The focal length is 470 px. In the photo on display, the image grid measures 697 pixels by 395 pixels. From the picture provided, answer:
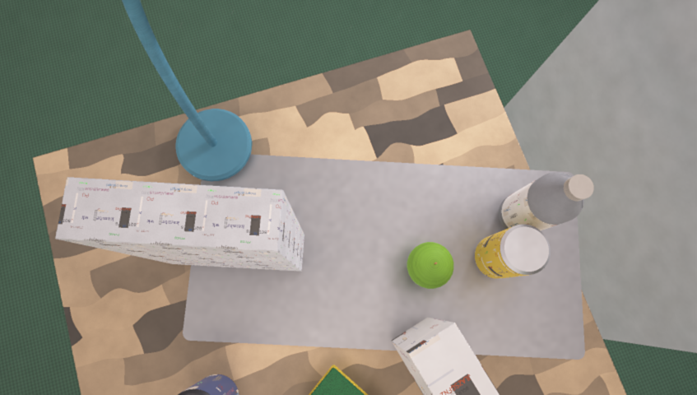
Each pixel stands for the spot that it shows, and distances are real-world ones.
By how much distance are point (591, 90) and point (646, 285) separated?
1.448 feet

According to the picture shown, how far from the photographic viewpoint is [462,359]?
1.738 ft

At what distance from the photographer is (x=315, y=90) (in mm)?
773

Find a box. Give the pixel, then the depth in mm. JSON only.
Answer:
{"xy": [183, 223], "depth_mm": 414}

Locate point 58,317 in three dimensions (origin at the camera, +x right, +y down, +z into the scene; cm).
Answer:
(-86.8, 35.9, 139.4)

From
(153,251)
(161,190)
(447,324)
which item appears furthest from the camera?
(447,324)

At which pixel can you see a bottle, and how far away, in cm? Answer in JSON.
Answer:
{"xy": [546, 201], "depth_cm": 59.0}

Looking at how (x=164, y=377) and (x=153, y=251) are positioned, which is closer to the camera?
(x=153, y=251)

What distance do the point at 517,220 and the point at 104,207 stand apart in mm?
530

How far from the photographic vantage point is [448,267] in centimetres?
65.8

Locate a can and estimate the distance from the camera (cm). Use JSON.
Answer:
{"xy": [513, 253], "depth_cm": 60.0}

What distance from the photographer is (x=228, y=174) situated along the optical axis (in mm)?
721

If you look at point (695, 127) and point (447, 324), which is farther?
point (695, 127)

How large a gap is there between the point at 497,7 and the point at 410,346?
1.468m

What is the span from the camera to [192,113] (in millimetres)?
605

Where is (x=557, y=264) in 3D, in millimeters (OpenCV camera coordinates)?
(324, 104, 721)

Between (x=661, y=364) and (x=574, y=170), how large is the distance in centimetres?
74.9

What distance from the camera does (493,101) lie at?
0.777 meters

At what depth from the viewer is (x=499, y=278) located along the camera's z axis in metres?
0.702

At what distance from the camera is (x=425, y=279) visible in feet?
2.157
